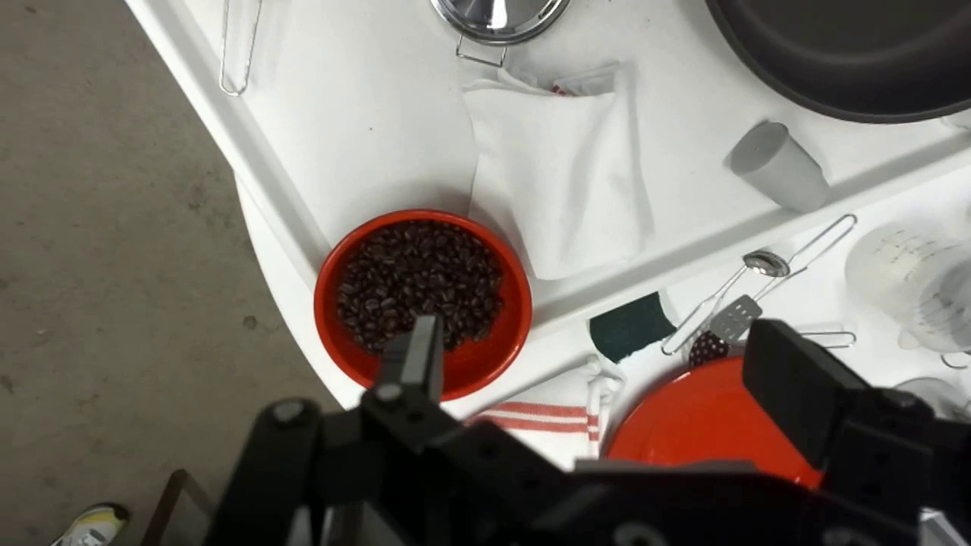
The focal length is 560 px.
<question>Relative to the camera, where is the grey cylinder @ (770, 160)? Axes are x forward, y left, z up; units are cm.</question>
<answer>(40.0, -20.4, 8.1)</answer>
